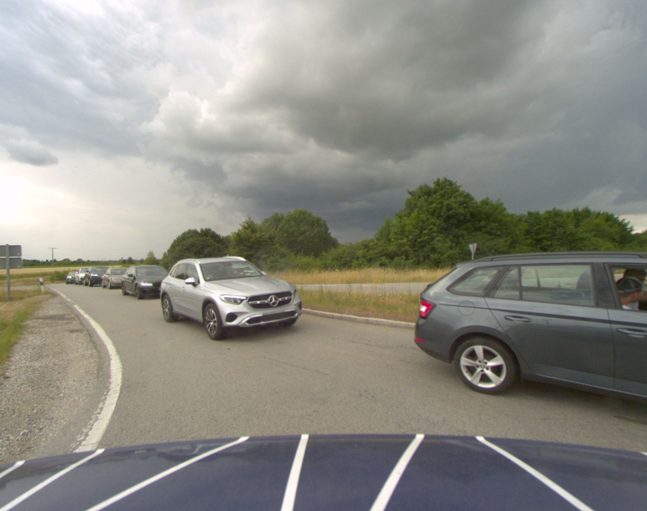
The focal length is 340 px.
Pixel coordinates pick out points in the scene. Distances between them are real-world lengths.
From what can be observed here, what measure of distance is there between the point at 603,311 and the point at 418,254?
101 feet

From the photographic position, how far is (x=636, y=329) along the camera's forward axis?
3335mm

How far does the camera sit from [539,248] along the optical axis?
120ft

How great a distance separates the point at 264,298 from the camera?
6.36 meters

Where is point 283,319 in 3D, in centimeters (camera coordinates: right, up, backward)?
(-78, -123, -646)

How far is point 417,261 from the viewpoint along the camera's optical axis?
112 ft

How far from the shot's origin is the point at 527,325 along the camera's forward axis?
3.32 meters

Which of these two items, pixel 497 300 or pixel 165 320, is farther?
pixel 165 320

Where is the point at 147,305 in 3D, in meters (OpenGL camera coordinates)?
(-7.03, -1.97, -13.12)

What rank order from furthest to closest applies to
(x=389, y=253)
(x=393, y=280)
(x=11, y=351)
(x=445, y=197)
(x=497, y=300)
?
(x=445, y=197) > (x=389, y=253) > (x=393, y=280) > (x=11, y=351) > (x=497, y=300)

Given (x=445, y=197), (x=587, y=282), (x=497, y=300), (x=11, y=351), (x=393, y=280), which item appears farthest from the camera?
(x=445, y=197)

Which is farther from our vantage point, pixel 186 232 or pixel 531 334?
pixel 186 232

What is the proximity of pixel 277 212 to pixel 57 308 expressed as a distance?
121ft

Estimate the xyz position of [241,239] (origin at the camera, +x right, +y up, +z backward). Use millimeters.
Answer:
(-8564, 1681, -35108)

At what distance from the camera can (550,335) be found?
10.4 ft

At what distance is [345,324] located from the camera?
25.6 ft

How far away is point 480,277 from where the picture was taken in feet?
12.7

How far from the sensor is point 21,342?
746 centimetres

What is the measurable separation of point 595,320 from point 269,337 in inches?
213

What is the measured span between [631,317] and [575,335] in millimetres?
618

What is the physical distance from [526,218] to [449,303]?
42.0m

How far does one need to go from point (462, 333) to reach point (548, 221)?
4109 centimetres

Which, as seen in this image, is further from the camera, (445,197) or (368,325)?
(445,197)
